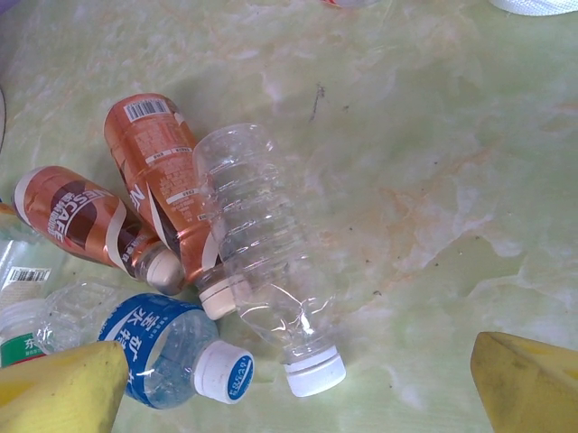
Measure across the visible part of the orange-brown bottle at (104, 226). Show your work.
True span: about 5.2 cm
Endpoints: (87, 259), (119, 199)
Span in pixels = sqrt((119 - 87)^2 + (259 - 199)^2) = 68 px
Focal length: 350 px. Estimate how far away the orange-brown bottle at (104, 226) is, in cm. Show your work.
Distance = focal length * true span / span in pixels = 350 * 5.2 / 68 = 26.8 cm
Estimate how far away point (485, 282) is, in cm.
18.2
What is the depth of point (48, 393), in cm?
6.7
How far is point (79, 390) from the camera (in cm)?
7.6
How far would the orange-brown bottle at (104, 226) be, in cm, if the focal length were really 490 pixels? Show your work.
Distance = focal length * true span / span in pixels = 490 * 5.2 / 68 = 37.5 cm
